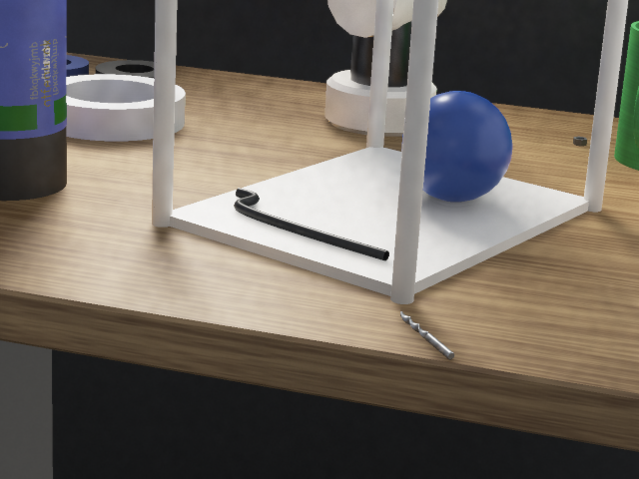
How far away from the viewer does the ball at pixel (464, 147) sit? Roughly is fine.
869 millimetres.
How far away from the viewer does the surface at (166, 303) sit? Roughly is fine.
739 millimetres.
How far away from the viewer does the surface at (458, 97) sit? Roughly is fine.
885 millimetres.
